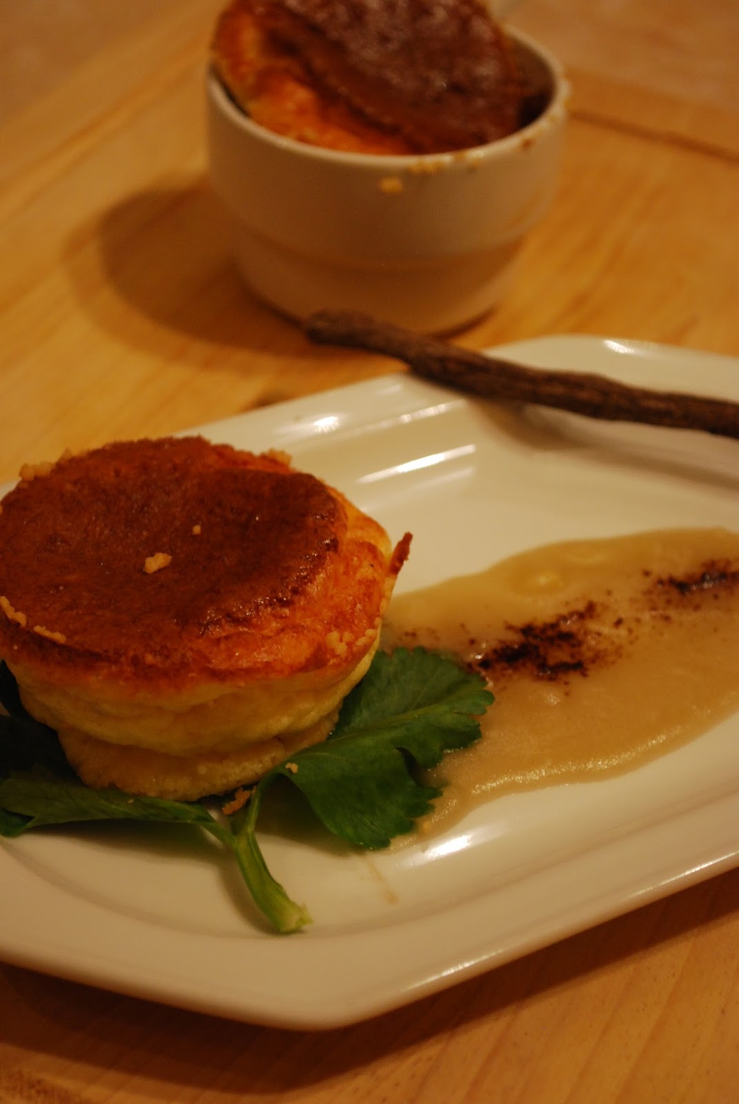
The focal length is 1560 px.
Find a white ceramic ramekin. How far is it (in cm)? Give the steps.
Location: (383, 214)
Opposite edges: (234, 221), (549, 201)
Size in the image = √((549 − 234)² + (221 − 201)²) = 316 px
True size ≈ 8.2 cm
Depth = focal length × true size ÷ size in the image = 1560 × 8.2 ÷ 316 = 40.5 cm
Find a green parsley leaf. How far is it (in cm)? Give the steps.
Location: (386, 745)
Opposite edges: (323, 822), (456, 666)
Size in the image = √((456 − 323)² + (822 − 666)²) = 205 px
True size ≈ 4.0 cm
Depth = focal length × true size ÷ size in the image = 1560 × 4.0 ÷ 205 = 30.4 cm
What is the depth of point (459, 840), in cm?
30.0
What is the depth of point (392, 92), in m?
0.407
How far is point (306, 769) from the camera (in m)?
0.296
